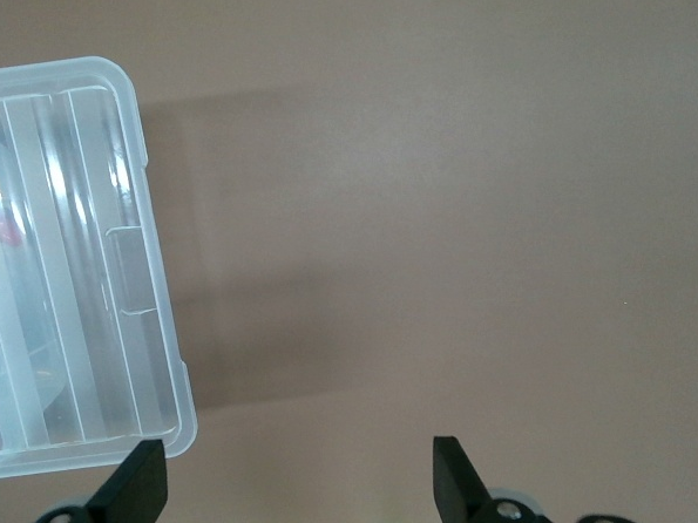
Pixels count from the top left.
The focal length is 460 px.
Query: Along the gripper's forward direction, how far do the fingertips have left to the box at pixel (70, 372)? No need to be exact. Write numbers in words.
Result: thirty centimetres
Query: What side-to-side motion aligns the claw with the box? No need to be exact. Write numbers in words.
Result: left twenty-five centimetres
